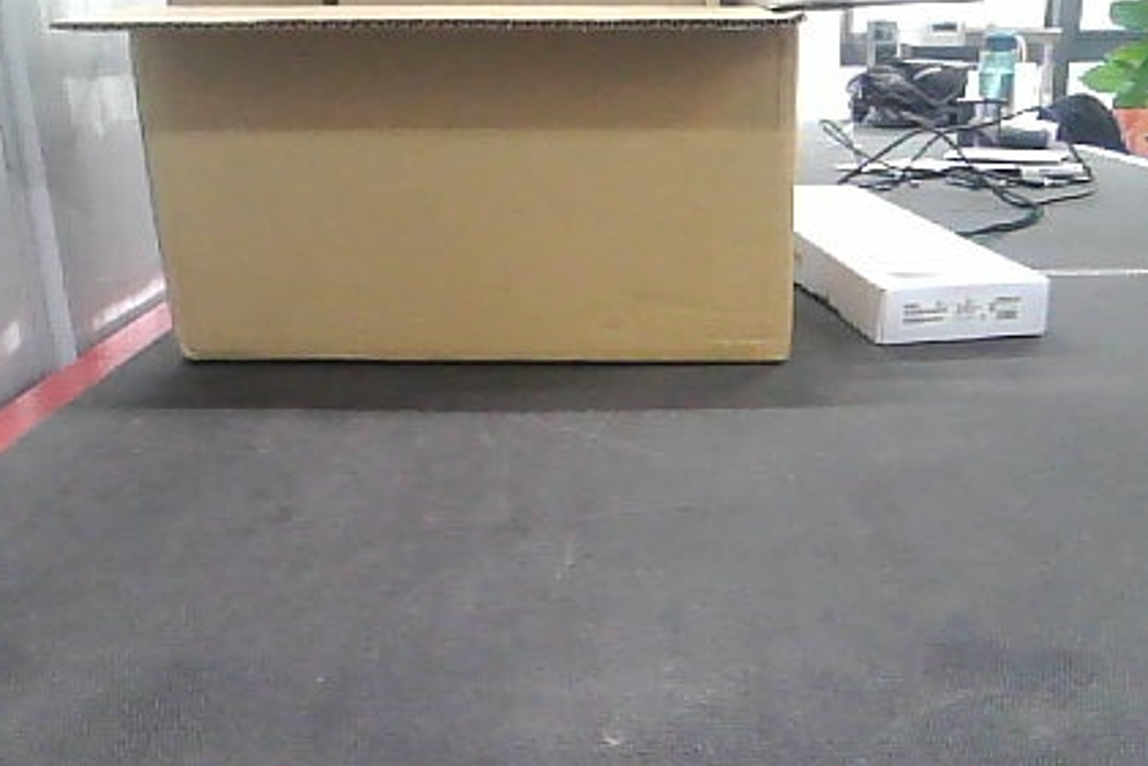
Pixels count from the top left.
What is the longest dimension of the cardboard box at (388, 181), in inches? Roughly 17.5 in
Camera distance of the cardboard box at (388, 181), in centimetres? Roughly 94.2 cm
